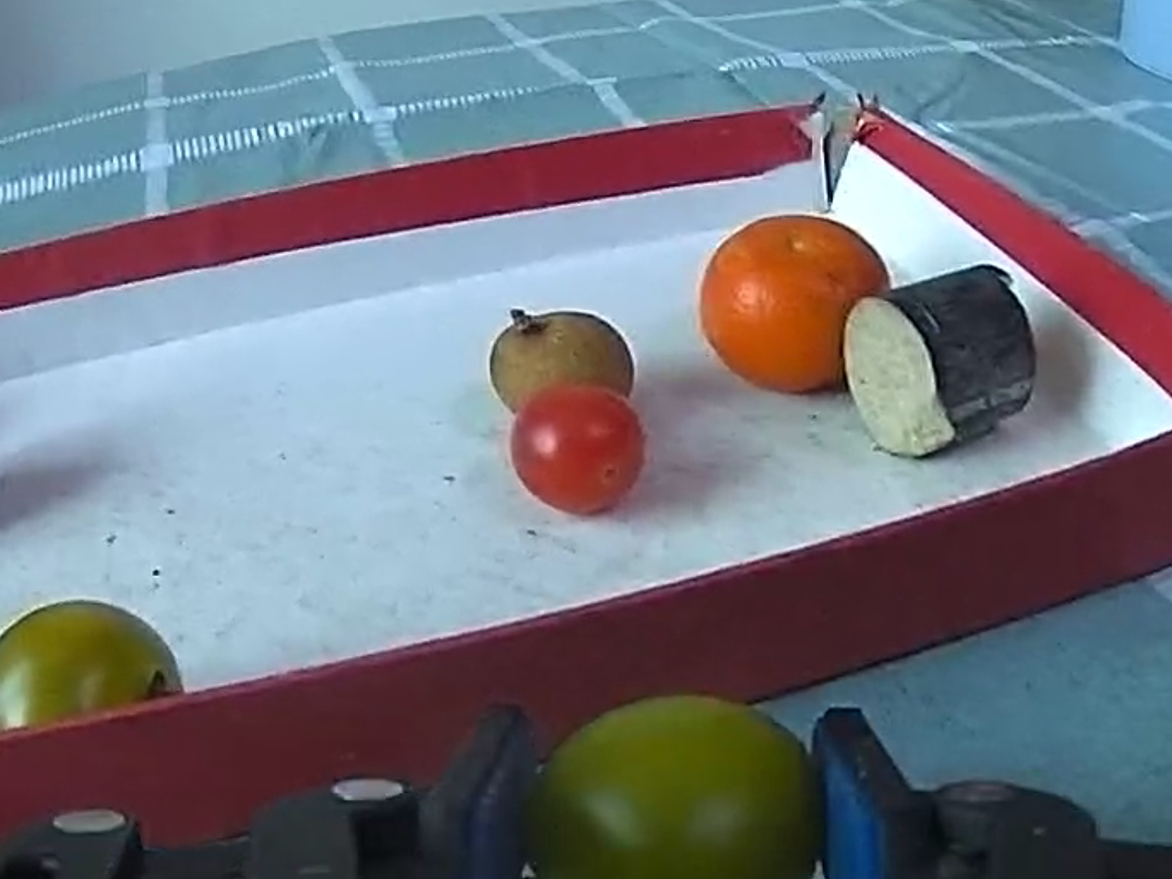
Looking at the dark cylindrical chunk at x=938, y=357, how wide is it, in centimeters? 4.0 cm.
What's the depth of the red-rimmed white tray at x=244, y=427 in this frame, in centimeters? 28.2 cm.
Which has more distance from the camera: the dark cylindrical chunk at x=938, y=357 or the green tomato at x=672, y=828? The dark cylindrical chunk.
